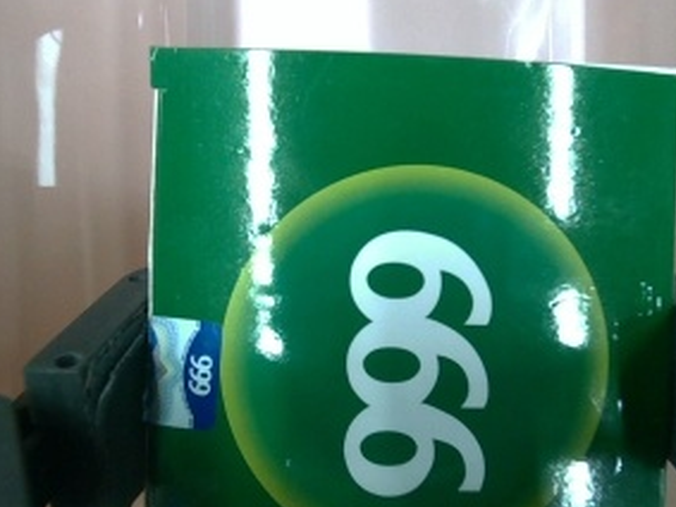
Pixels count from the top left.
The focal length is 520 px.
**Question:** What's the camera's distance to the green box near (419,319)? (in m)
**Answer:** 0.074 meters

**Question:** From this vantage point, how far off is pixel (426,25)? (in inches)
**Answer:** 7.6 inches

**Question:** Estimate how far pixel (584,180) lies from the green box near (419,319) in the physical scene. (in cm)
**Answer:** 3.1 centimeters

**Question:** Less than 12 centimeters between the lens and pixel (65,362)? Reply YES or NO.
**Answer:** YES

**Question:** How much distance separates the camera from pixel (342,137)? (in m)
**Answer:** 0.074 meters

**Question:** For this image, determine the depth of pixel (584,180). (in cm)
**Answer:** 7.4 centimeters

